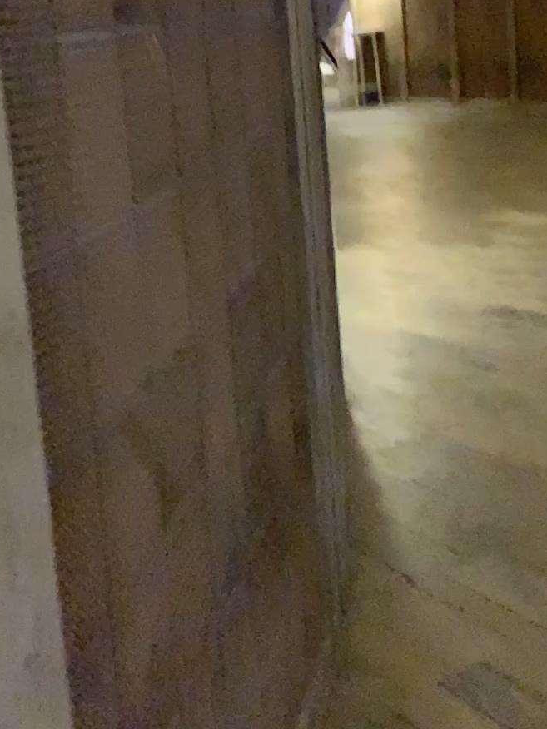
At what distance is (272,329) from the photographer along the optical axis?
2.89 metres

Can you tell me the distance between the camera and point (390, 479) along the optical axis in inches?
169

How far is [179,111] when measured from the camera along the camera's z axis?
2.18 meters

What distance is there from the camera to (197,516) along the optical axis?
224 cm

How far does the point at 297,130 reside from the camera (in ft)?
10.2

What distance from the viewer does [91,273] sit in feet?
5.66

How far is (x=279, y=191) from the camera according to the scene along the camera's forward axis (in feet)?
9.78

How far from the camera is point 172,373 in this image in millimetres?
2118
